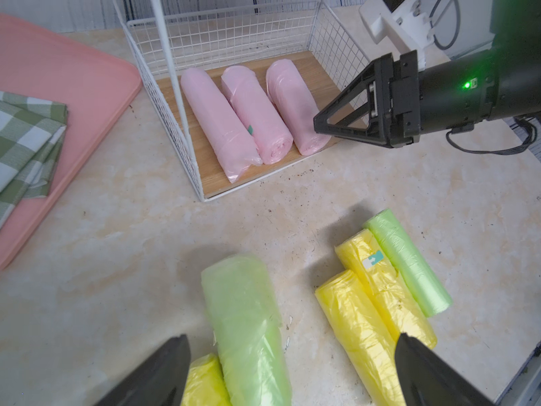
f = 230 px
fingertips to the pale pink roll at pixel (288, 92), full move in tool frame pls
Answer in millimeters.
3 mm to the right, 88 mm up, 291 mm forward.
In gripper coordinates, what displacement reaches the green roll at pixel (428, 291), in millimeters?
163 mm to the right, 103 mm down, 135 mm forward.
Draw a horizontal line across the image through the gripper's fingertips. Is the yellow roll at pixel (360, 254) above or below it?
Above.
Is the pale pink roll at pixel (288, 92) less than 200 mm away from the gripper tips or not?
No.
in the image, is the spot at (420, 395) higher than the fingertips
No.
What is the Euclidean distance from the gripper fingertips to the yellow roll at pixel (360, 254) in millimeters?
Roughly 183 mm.
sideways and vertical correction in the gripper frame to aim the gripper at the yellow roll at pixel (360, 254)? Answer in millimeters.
84 mm to the right, 66 mm down.
